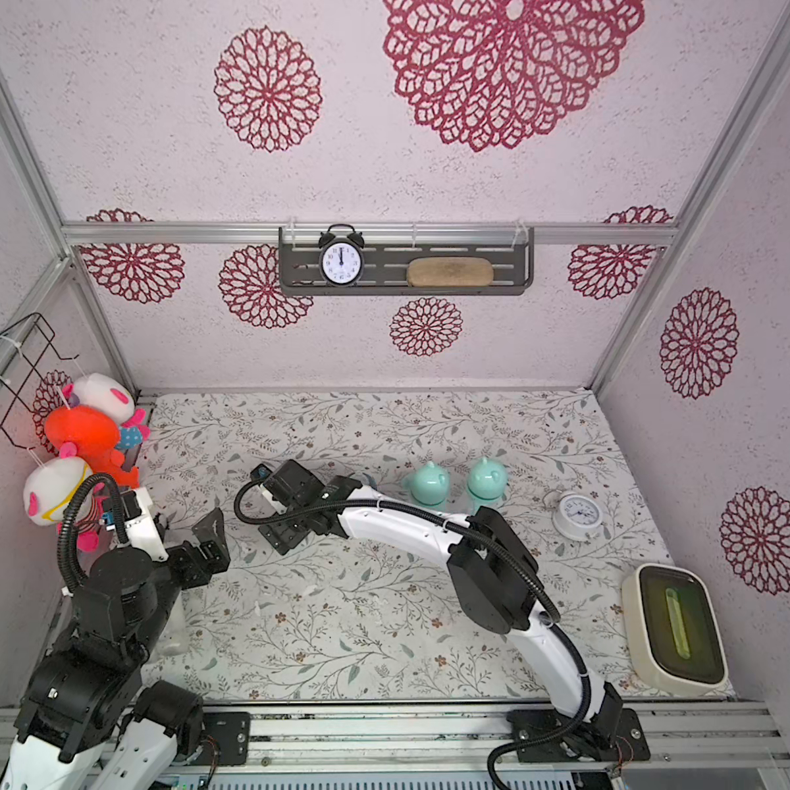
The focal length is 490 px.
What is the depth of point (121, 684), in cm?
45.9
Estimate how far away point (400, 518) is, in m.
0.62
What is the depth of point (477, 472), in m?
0.87
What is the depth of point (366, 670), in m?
0.82
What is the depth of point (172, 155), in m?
0.85
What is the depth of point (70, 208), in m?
0.92
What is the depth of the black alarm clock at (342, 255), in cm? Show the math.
True size ≈ 12.9 cm
Endpoints: (342, 222), (342, 288)
Apparent size = 288 - 222 = 66 px
Distance from the camera = focal length * true size / apparent size = 490 * 12.9 / 66 = 95.8 cm
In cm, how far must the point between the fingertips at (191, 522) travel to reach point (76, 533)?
16.4
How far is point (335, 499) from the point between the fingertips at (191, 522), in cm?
20.2
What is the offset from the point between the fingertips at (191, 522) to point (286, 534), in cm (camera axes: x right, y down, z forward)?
11.3, 4.8, 16.2
